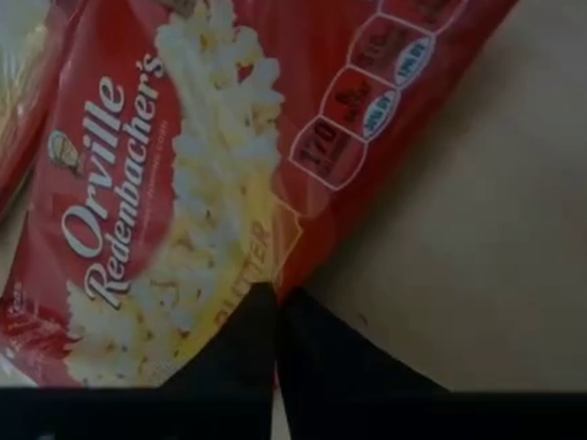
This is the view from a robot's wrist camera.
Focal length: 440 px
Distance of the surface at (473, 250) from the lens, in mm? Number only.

89

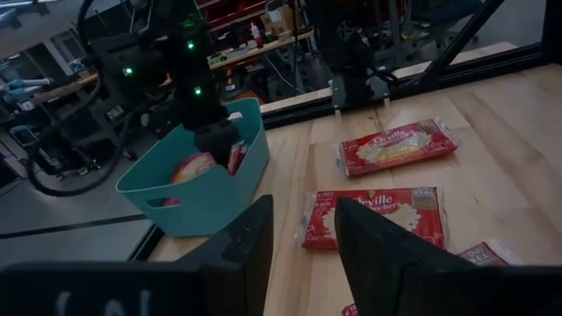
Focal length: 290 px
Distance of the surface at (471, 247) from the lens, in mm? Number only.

281

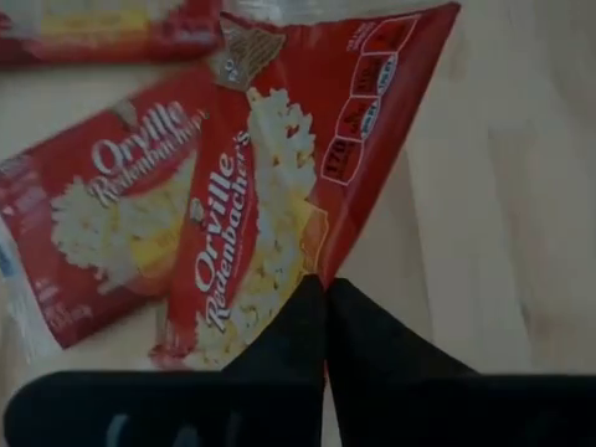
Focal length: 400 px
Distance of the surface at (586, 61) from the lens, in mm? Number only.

239

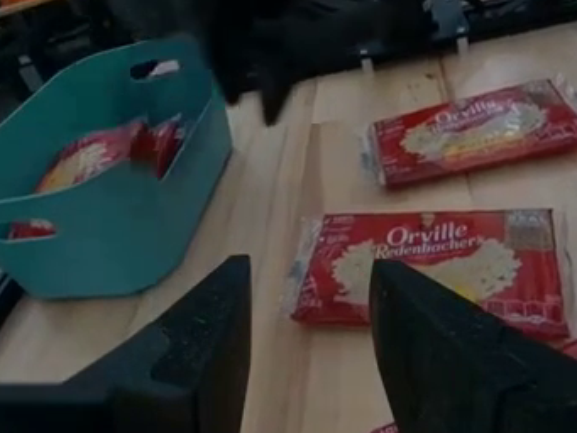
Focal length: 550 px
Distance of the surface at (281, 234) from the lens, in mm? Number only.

442

